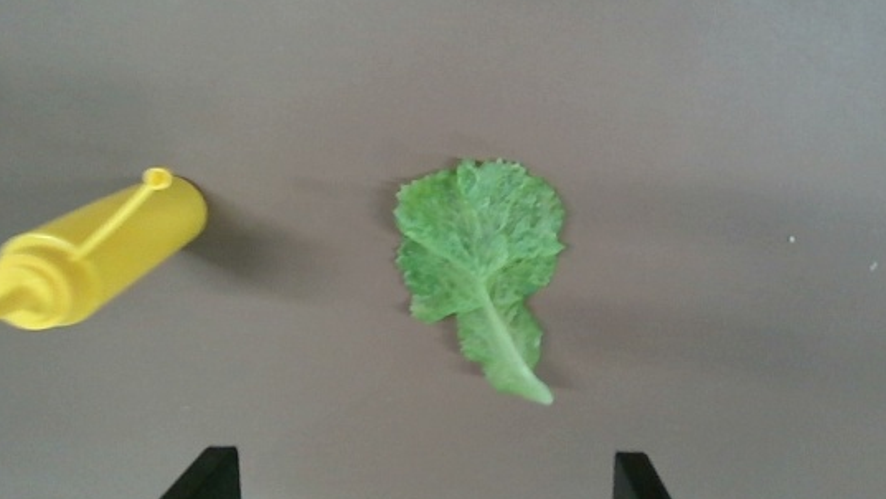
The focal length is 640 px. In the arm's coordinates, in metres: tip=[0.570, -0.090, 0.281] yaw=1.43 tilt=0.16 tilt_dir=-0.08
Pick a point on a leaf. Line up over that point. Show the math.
Leaf: pixel (479, 225)
Spot straight below the gripper: (449, 213)
Gap right in the image ≈ 0.019 m
Gap up in the image ≈ -0.007 m
Image right, in the arm's axes = (cos(yaw), sin(yaw)) = (cos(1.43), sin(1.43)) = (0.140, 0.990)
Image up, in the arm's axes = (-sin(yaw), cos(yaw)) = (-0.990, 0.140)
Move = gap right × image right + gap up × image up = 0.019 × (0.140, 0.990) + (-0.007) × (-0.990, 0.140) = (0.010, 0.018) m
New position = tip + move = (0.570, -0.090) + (0.010, 0.018) = (0.580, -0.072) m
Length of the move = √(0.010² + 0.018²) = 0.021 m
Lined up to begin with (within 0.02 m)? 0.021 ≥ 0.02, so no
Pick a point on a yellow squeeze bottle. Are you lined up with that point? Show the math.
Yellow squeeze bottle: pixel (58, 271)
Spot straight below the gripper: (449, 213)
Gap right in the image ≈ -0.174 m
Gap up in the image ≈ 0.009 m (as if seen from straight overhead; perspective puts the point's pixel below the landing spot)
Image right, in the arm's axes = (cos(yaw), sin(yaw)) = (cos(1.43), sin(1.43)) = (0.140, 0.990)
Image up, in the arm's axes = (-sin(yaw), cos(yaw)) = (-0.990, 0.140)
Move = gap right × image right + gap up × image up = -0.174 × (0.140, 0.990) + 0.009 × (-0.990, 0.140) = (-0.033, -0.171) m
New position = tip + move = (0.570, -0.090) + (-0.033, -0.171) = (0.537, -0.261) m
Length of the move = √((-0.033)² + (-0.171)²) = 0.174 m
Lined up (within 0.02 m)? 0.174 ≥ 0.02, so no
